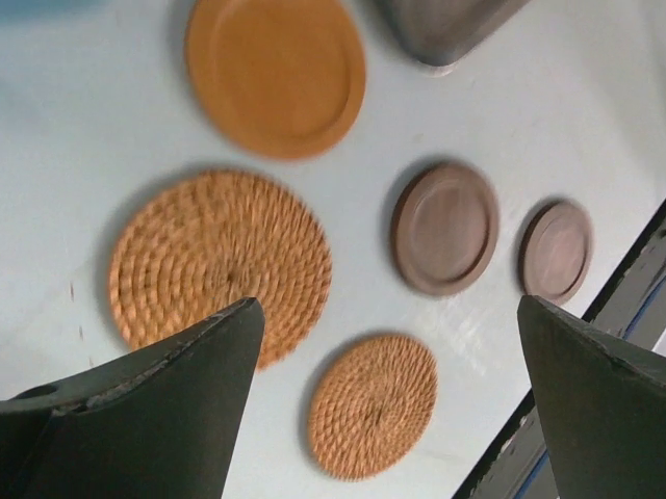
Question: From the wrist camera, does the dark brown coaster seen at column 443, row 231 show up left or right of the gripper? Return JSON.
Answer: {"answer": "right"}

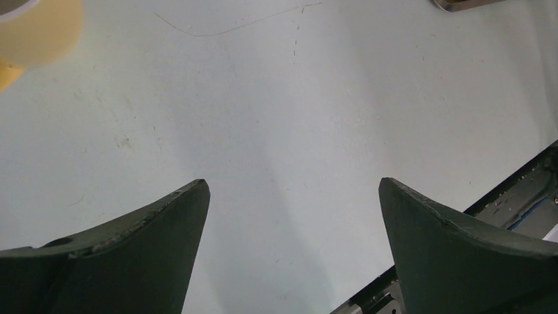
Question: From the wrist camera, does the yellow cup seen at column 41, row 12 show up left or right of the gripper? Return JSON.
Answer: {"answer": "left"}

